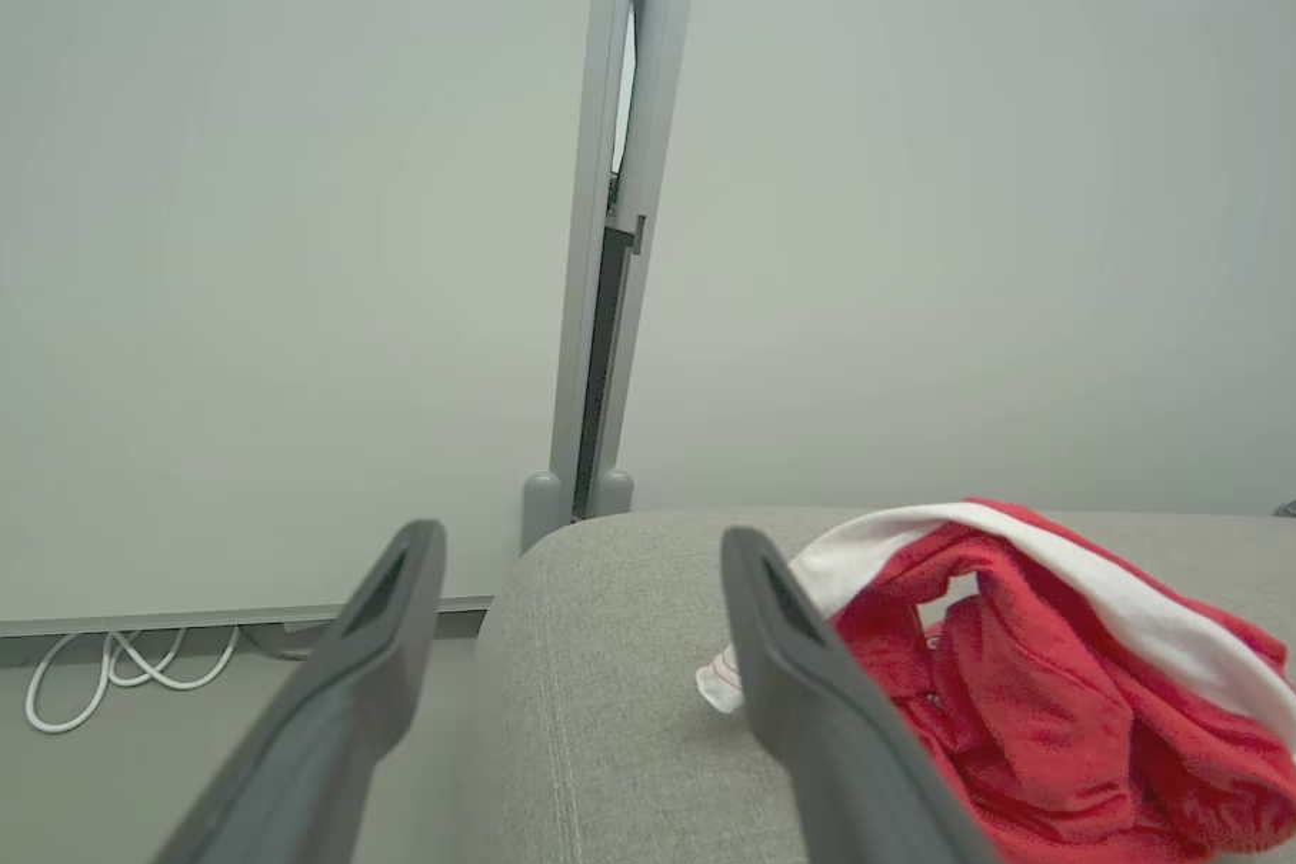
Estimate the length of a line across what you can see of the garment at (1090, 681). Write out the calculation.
Real size: about 15.4 cm
Edges: (957, 502), (1216, 850)
Apparent size = sqrt((1216 - 957)^2 + (850 - 502)^2) = 434 px
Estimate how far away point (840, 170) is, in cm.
61.6
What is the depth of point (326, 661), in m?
0.079
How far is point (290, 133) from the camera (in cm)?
52.0
